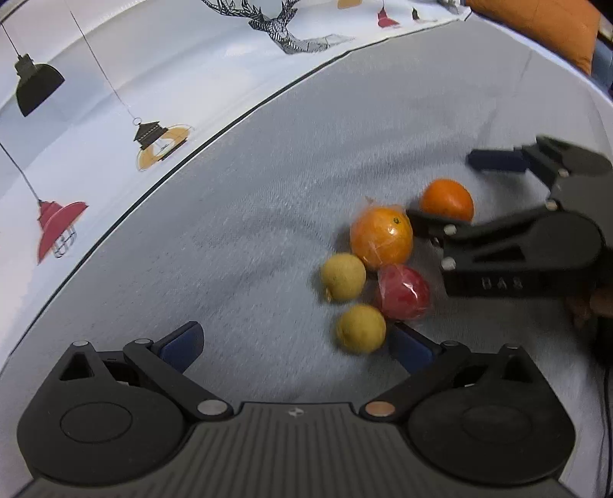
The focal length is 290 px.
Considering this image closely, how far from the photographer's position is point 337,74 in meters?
0.275

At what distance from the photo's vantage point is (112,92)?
217 millimetres

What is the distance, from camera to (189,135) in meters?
0.243

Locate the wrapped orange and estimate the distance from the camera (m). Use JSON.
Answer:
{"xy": [382, 236], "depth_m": 0.149}

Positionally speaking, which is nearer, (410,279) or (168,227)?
(410,279)

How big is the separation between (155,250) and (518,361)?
215 mm

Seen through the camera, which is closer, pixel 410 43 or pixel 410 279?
pixel 410 279

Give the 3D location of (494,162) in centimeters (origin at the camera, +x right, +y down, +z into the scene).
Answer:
(15.3, -7.3, 17.5)

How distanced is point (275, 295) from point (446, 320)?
0.325ft

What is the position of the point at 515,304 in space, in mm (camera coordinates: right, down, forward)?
(133, 30, 136)

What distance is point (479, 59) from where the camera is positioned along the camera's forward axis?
0.306 metres

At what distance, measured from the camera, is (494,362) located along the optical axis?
72 mm

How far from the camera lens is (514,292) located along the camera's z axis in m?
0.095

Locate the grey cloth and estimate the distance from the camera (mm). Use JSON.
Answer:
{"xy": [249, 230], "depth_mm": 184}

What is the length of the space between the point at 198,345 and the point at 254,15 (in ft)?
1.241

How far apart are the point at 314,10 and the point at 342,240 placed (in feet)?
1.237

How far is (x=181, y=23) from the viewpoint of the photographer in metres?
0.219

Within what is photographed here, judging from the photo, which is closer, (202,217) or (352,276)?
(352,276)

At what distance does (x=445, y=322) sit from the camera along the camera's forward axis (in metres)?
0.142
